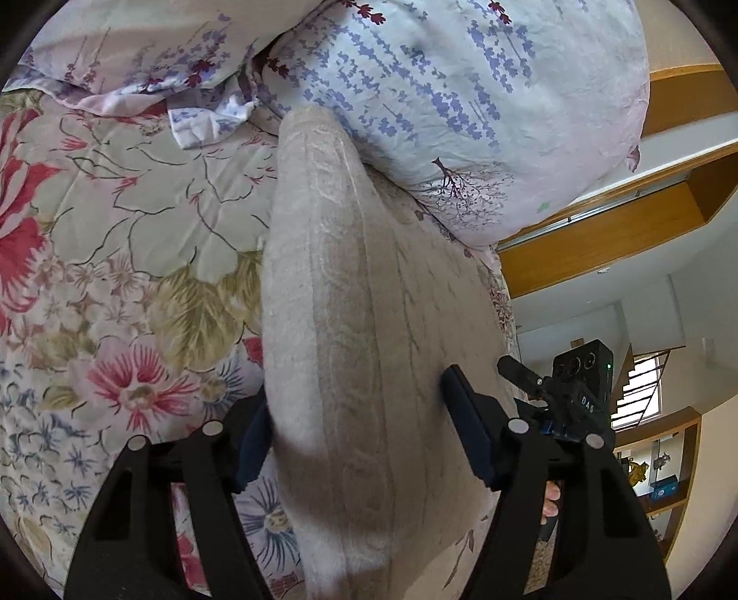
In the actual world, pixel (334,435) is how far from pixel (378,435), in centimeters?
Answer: 1.8 centimeters
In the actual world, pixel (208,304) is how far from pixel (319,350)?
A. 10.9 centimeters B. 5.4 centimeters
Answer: B. 5.4 centimeters
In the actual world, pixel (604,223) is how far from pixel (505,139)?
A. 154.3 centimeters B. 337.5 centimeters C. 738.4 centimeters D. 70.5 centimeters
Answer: A. 154.3 centimeters
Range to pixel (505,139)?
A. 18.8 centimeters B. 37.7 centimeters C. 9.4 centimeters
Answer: A. 18.8 centimeters
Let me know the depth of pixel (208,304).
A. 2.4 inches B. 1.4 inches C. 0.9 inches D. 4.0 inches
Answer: D. 4.0 inches
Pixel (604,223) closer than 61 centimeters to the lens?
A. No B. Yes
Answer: A. No
